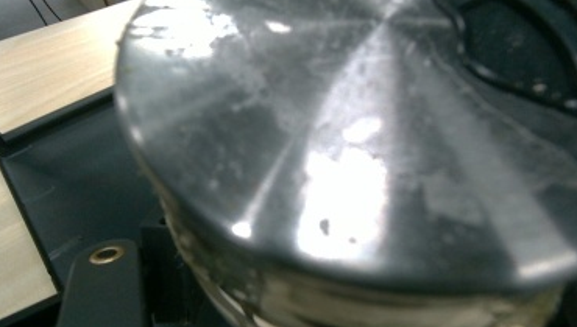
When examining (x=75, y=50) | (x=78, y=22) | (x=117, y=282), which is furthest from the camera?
(x=78, y=22)

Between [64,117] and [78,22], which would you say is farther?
[78,22]

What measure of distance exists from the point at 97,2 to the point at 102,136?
4.813 ft

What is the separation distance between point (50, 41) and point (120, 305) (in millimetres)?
323

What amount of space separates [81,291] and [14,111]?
0.809ft

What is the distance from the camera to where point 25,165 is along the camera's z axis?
20.3cm

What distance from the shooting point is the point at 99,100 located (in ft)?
0.76

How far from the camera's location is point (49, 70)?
0.27m

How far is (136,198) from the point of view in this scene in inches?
7.53

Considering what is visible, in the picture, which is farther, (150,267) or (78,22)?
(78,22)

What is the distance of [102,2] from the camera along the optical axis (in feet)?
4.41

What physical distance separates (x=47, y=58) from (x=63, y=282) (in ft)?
0.69

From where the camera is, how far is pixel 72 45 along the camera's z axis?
29.5 cm

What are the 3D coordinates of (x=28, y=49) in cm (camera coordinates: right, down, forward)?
(-22.1, -9.8, 29.0)

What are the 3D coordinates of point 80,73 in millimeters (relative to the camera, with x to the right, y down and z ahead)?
(-167, -72, 272)

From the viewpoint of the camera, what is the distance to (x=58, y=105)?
9.82 inches

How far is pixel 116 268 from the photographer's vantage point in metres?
0.07
